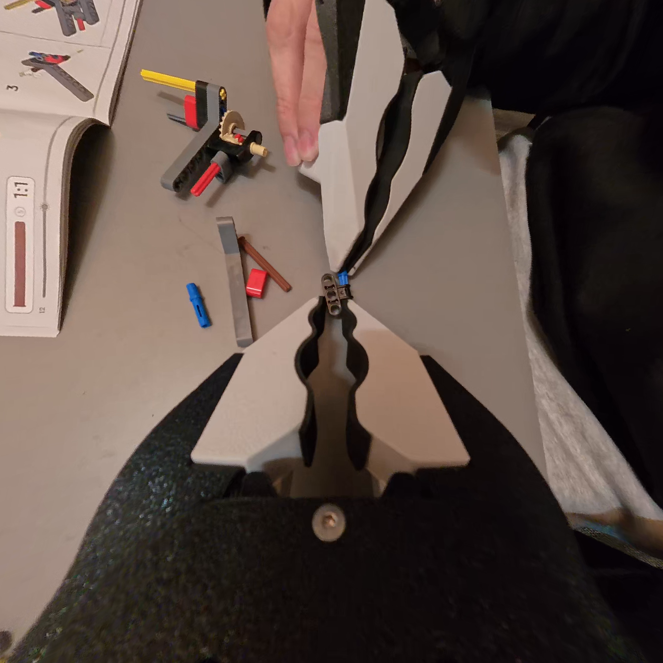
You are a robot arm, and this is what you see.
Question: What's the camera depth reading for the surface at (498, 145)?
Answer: 30.3 cm

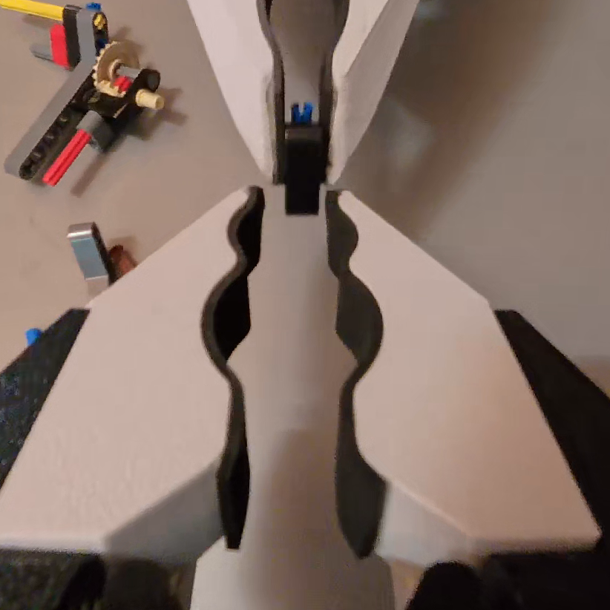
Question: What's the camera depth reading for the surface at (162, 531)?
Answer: 6.8 cm

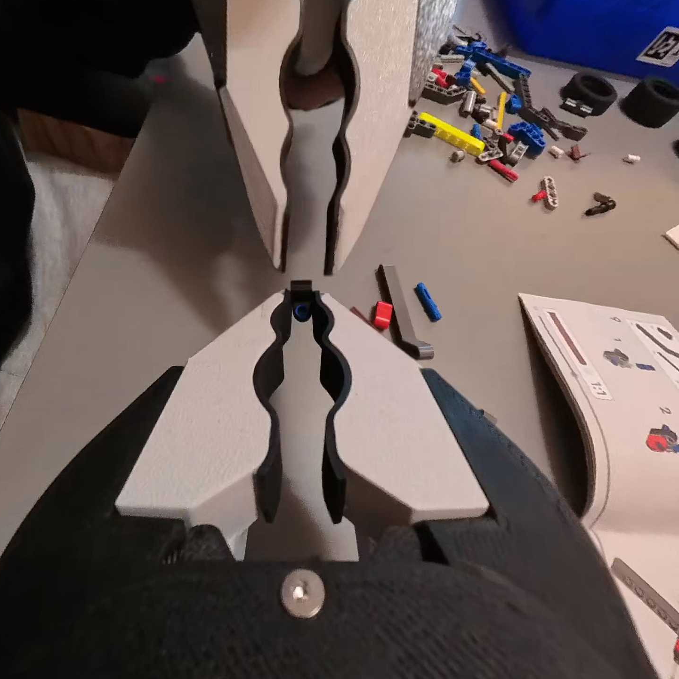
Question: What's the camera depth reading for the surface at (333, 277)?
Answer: 21.8 cm

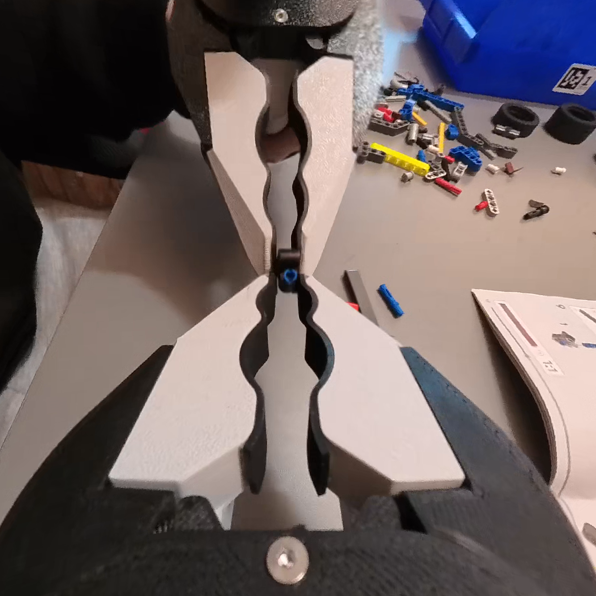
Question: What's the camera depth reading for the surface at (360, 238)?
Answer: 26.5 cm

